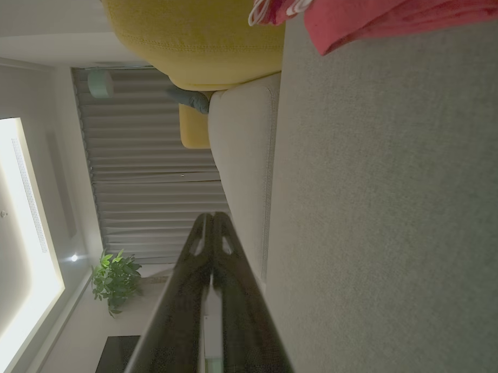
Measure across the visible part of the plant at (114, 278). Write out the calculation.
True size ≈ 73.4 cm
Endpoints: (95, 298), (134, 259)
Size in the image = √((134 - 95)² + (298 - 259)²) = 55 px
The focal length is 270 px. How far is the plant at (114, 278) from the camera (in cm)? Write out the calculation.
Distance from the camera = focal length · true size / size in the image = 270 · 73.4 / 55 = 360.3 cm
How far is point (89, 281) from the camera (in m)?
4.097
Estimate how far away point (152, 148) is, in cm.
380.4
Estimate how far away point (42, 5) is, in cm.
153.6
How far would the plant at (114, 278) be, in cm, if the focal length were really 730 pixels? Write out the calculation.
Distance from the camera = focal length · true size / size in the image = 730 · 73.4 / 55 = 974.2 cm
